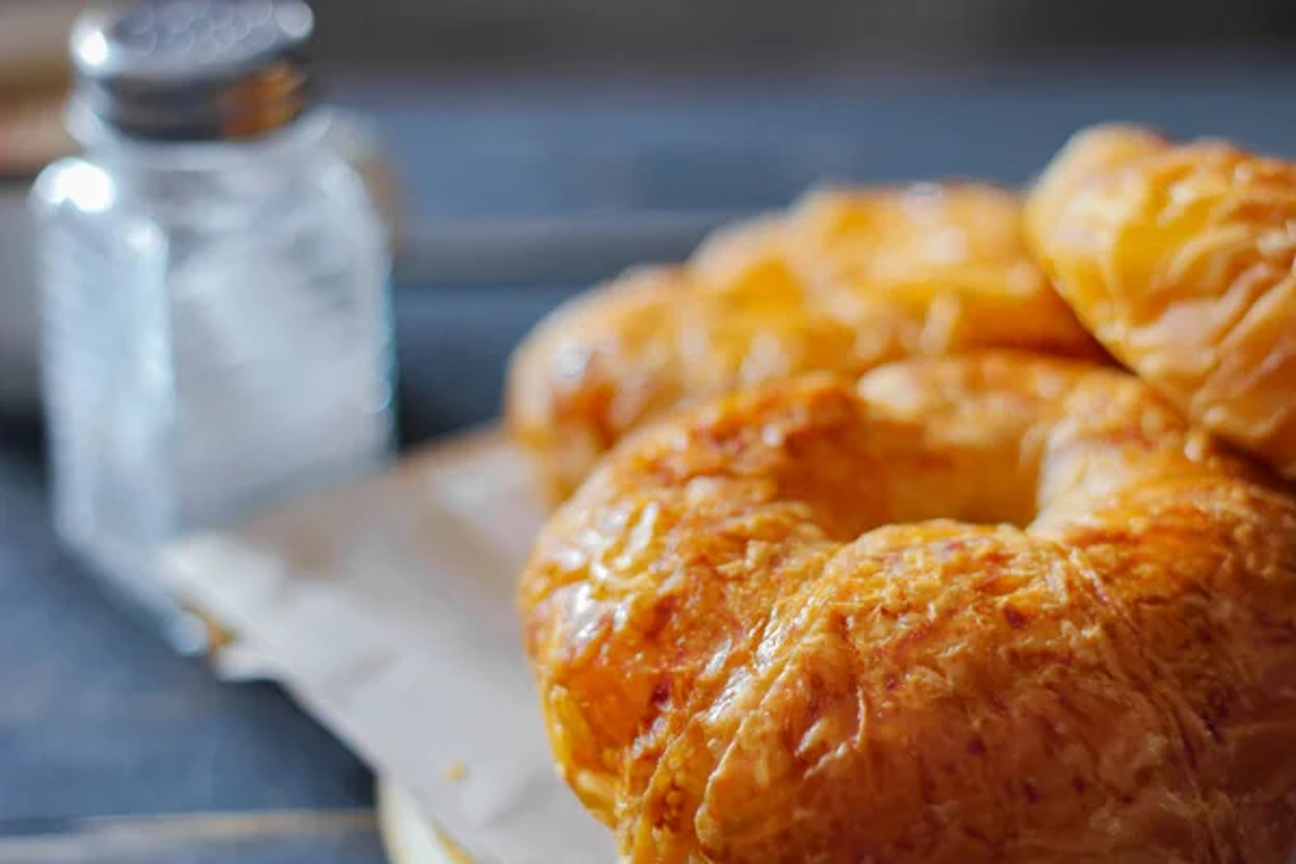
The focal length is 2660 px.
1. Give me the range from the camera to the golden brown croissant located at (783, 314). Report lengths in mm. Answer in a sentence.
Along the camera's viewing axis, the golden brown croissant located at (783, 314) is 524 mm out.
